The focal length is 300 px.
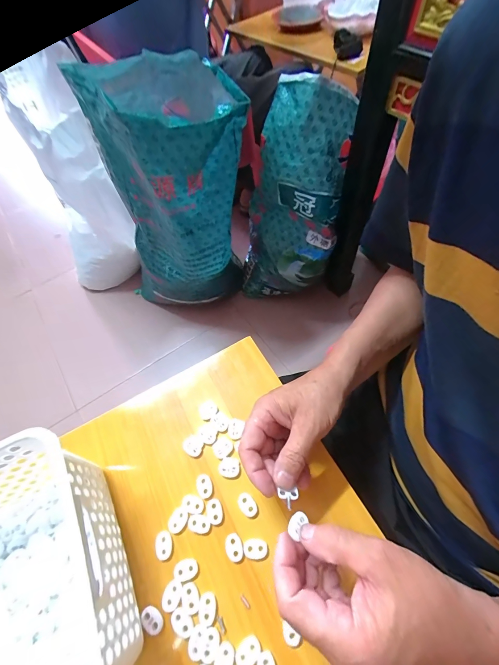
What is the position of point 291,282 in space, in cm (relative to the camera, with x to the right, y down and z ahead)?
(12.9, -15.3, 90.2)

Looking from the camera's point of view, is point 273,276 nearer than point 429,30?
No

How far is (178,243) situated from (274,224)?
27.0 centimetres

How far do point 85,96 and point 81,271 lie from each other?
0.608 meters

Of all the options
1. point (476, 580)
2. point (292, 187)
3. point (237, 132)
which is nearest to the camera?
point (476, 580)

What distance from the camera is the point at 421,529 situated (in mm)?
336

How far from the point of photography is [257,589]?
276 mm

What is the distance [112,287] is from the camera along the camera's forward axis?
1124 millimetres

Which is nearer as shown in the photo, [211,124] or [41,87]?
[211,124]

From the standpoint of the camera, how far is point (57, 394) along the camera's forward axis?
1069mm

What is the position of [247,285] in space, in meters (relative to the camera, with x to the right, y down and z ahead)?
(-0.005, -0.162, 1.018)

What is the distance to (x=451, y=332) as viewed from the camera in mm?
241

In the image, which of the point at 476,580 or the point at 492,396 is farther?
the point at 476,580

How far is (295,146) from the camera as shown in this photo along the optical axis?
0.624 meters

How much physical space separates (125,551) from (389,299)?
1.278 ft

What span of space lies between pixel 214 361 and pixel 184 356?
2.171 ft

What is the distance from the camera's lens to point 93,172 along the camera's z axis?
73.9cm

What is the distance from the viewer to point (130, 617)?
0.819 ft

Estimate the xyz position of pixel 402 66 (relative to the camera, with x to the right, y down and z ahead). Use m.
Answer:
(0.258, -0.450, 0.500)

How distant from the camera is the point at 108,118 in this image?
540 millimetres

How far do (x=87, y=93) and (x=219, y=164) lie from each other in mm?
268

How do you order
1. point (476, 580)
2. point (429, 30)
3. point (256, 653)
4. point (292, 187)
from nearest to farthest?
point (256, 653) → point (476, 580) → point (429, 30) → point (292, 187)

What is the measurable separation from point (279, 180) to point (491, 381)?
0.617 metres
